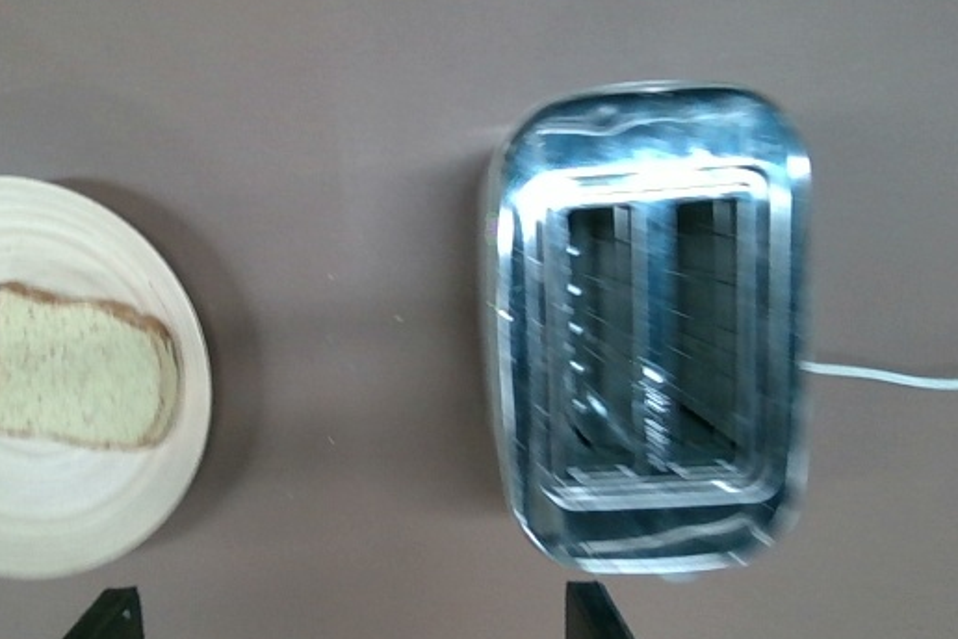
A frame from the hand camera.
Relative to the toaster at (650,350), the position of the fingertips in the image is lower.
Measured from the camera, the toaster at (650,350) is 368 millimeters away.
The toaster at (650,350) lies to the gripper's right.
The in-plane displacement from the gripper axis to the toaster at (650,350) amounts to 140 millimeters to the right and 28 millimeters up.
